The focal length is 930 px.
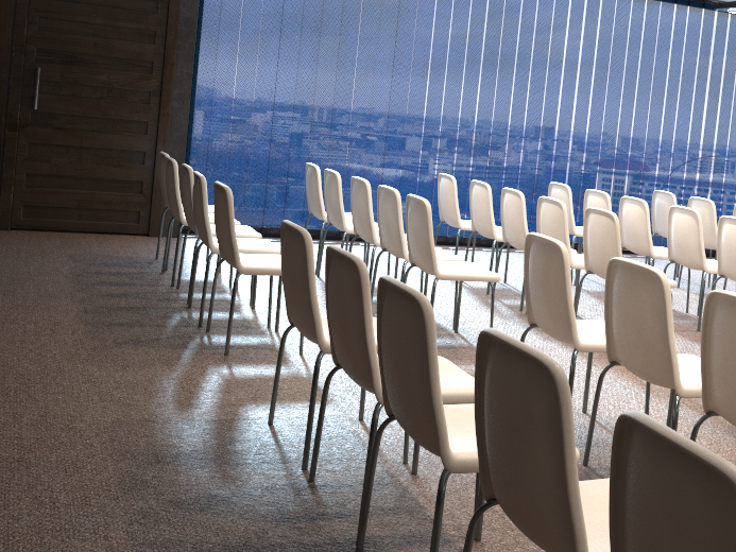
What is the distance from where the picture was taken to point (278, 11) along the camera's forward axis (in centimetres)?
911

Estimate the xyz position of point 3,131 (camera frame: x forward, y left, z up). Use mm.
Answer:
(8329, 3221, 1292)

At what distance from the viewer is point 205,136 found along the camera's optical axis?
9136 millimetres

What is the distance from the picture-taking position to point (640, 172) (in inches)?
428

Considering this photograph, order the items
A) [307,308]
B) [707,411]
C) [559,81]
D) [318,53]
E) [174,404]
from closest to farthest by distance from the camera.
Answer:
1. [707,411]
2. [307,308]
3. [174,404]
4. [318,53]
5. [559,81]

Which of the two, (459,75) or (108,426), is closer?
(108,426)

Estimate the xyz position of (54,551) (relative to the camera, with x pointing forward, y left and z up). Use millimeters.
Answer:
(2869, 902, -786)

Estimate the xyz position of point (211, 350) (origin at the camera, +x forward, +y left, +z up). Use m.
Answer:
(5.16, 0.84, -0.39)

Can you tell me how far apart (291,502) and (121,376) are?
1.57 metres

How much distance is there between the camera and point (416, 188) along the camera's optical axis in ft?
33.2

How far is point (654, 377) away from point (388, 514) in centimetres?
112

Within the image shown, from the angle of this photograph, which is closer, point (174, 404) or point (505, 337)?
point (505, 337)

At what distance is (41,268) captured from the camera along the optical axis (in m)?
6.97

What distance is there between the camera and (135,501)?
10.6 ft

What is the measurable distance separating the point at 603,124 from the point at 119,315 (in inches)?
264

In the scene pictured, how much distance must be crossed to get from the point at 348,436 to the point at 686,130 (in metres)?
8.35

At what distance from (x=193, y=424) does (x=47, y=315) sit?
6.51ft

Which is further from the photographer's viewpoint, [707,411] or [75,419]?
[75,419]

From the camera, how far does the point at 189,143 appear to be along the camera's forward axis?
9.07 metres

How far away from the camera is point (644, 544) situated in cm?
157

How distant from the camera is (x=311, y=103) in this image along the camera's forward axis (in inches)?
371

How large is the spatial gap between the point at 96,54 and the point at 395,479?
615 cm

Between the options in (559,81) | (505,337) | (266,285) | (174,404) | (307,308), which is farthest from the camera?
(559,81)
